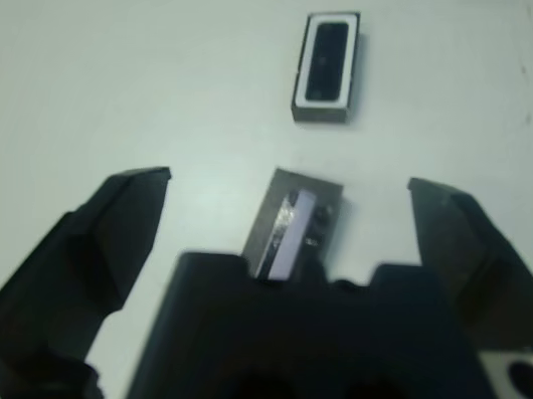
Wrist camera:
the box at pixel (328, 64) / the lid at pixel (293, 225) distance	141 mm
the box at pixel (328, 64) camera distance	249 mm
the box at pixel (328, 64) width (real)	47 mm
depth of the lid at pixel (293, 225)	209 mm
